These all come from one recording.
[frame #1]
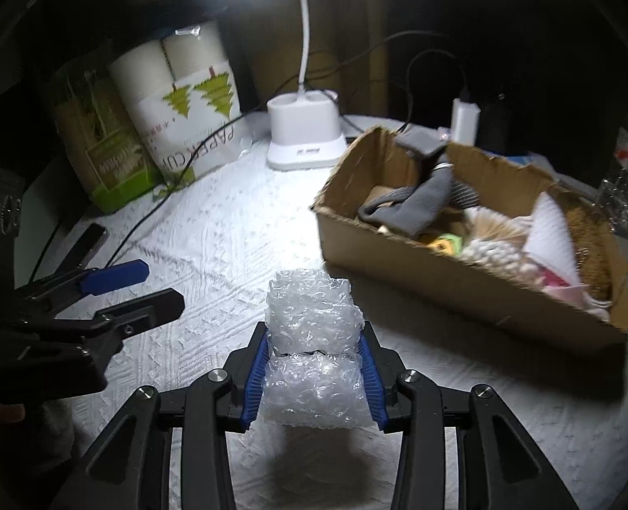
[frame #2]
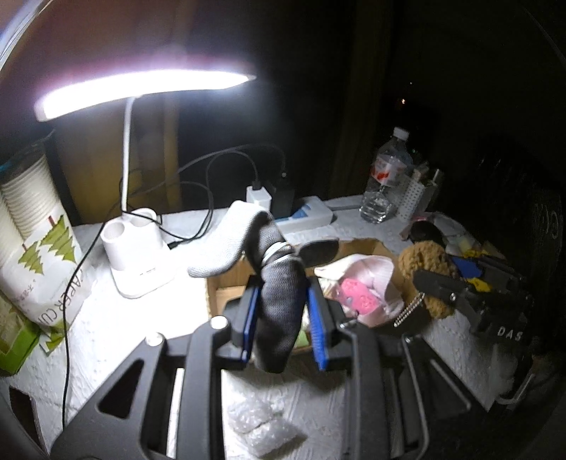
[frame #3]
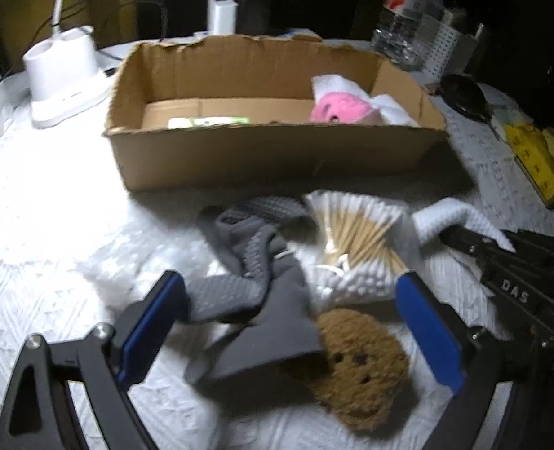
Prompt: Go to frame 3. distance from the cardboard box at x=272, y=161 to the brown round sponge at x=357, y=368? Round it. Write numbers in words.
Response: Fourteen centimetres.

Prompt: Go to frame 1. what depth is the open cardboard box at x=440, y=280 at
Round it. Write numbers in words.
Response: Fourteen centimetres.

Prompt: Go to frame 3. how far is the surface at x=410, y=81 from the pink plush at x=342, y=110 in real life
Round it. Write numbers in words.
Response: Ten centimetres.

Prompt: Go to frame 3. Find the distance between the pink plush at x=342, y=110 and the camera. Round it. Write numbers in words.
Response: Twenty centimetres.

